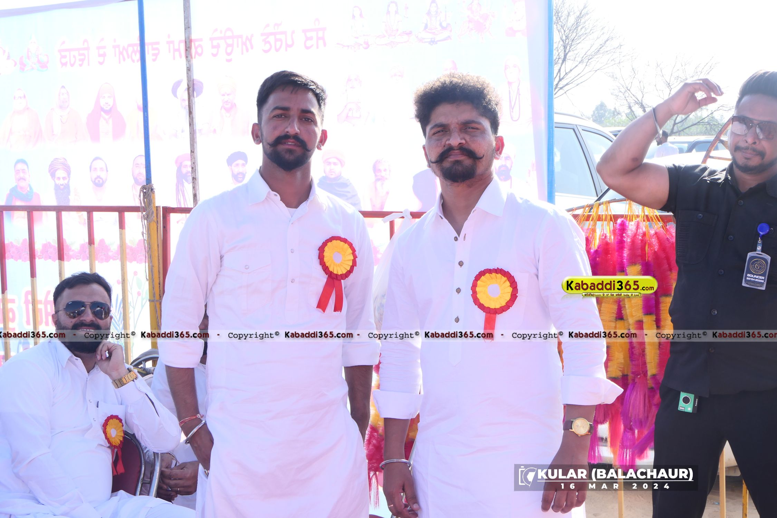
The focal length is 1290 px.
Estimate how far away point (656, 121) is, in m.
3.12
